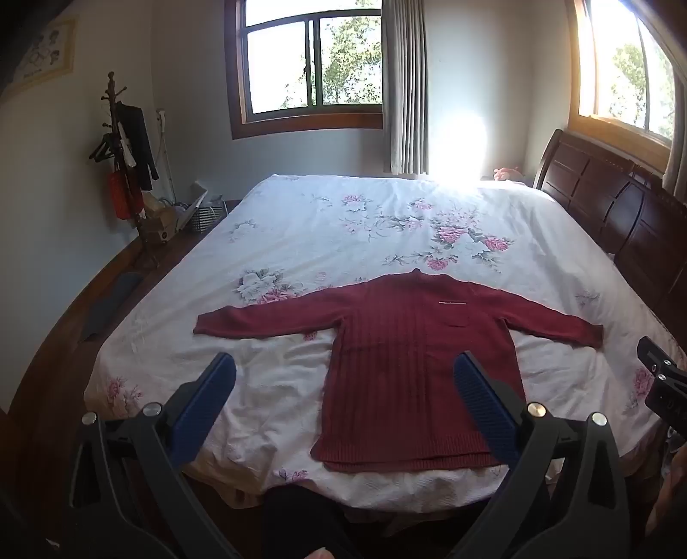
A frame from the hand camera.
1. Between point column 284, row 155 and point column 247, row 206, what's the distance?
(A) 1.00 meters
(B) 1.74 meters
A
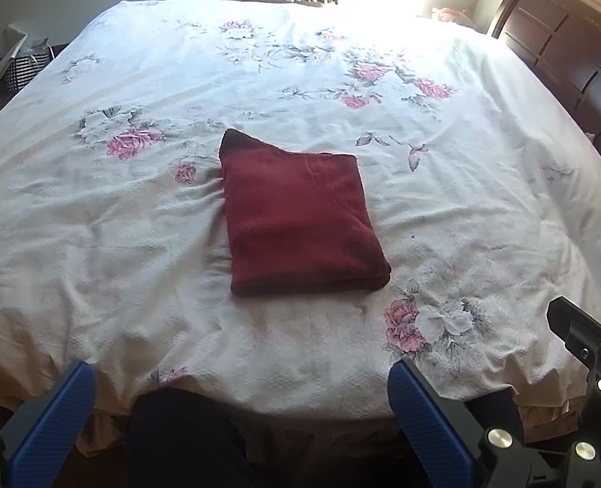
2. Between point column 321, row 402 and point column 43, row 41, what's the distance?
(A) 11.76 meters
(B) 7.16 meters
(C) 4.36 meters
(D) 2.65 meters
D
